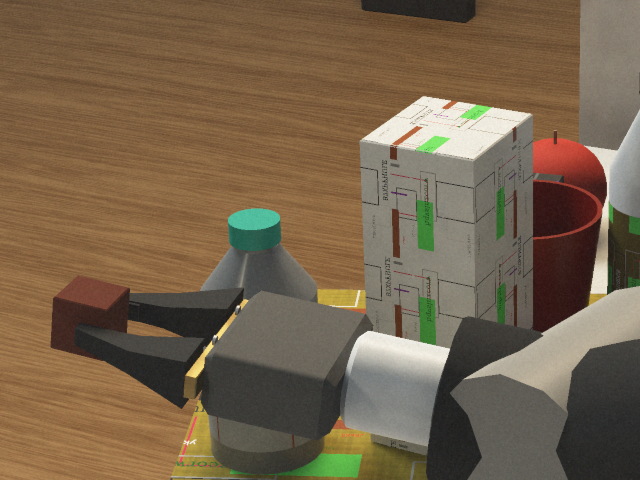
| straight-line distance the box near column 447, row 222 to the cube near column 87, row 310 | 0.25 metres |
| distance from the spot at pixel column 125, row 350 to the spot at pixel column 38, row 22 | 3.80 metres |
| farthest of the spot at pixel column 172, row 218 and the box near column 447, row 222 | the spot at pixel column 172, row 218 |
| camera range to the spot at pixel column 593, row 186 | 1.45 metres |
| the cube near column 87, row 310 depth value | 0.97 metres |
| further back: the spot at pixel column 390, row 256 or the spot at pixel column 38, row 22 | the spot at pixel column 38, row 22 |
| d(the spot at pixel column 136, row 450, the spot at pixel column 593, row 186) | 1.56 metres |
| sensor-to-spot at pixel column 518, row 294 distance | 1.20 metres |
